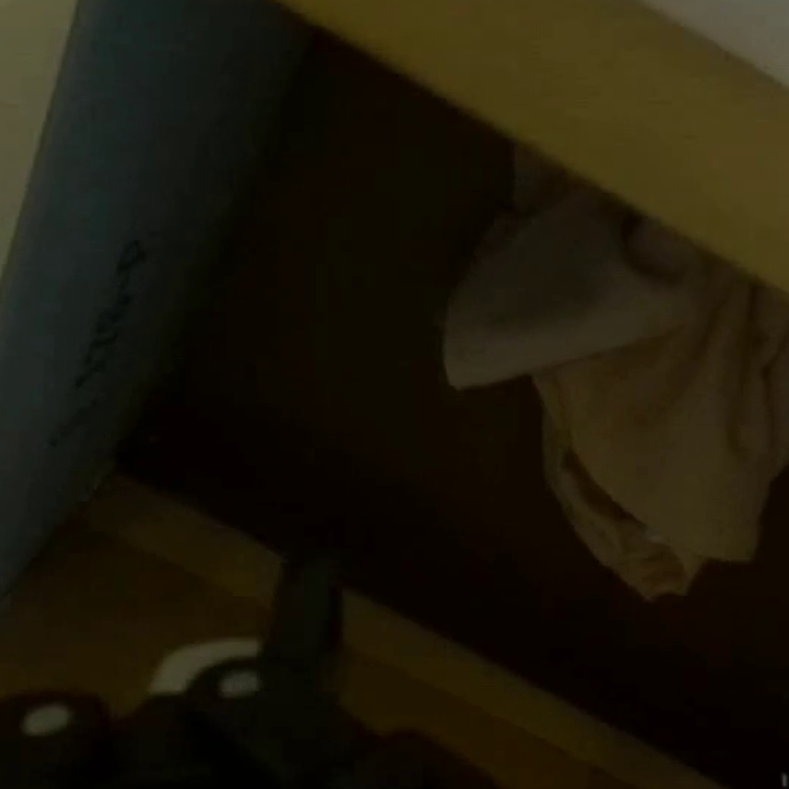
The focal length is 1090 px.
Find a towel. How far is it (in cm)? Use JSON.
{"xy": [668, 387], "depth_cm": 54.4}
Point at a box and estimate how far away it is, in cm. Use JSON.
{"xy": [733, 159], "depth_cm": 33.1}
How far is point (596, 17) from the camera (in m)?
0.410
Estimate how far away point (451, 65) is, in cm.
27.2
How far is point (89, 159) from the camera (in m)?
0.335
